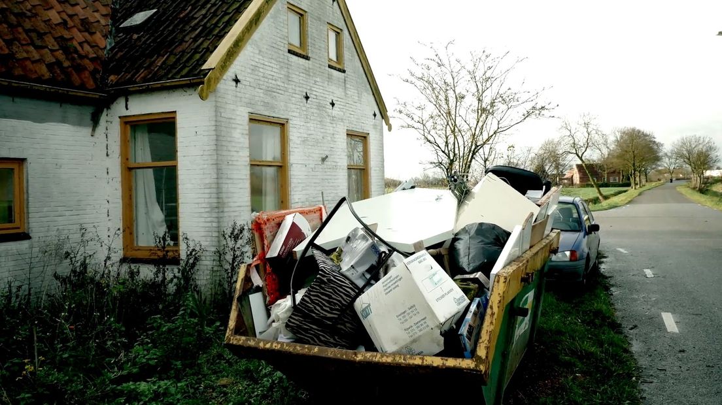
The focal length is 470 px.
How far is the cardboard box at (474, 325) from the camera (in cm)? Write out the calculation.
Endpoints: (484, 294), (465, 358)
True size ≈ 36.5 cm
Apparent size = √((484 - 465)² + (358 - 294)²) = 67 px
Distance from the camera = focal length × true size / apparent size = 470 × 36.5 / 67 = 256.0 cm
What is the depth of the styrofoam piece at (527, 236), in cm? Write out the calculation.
Endpoints: (528, 214), (524, 252)
True size ≈ 30.4 cm
Apparent size = √((528 - 524)² + (252 - 214)²) = 38 px
Distance from the camera = focal length × true size / apparent size = 470 × 30.4 / 38 = 376.0 cm
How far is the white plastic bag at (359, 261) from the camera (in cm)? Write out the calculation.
Endpoints: (374, 238), (344, 275)
True size ≈ 30.7 cm
Apparent size = √((374 - 344)² + (275 - 238)²) = 48 px
Distance from the camera = focal length × true size / apparent size = 470 × 30.7 / 48 = 300.6 cm
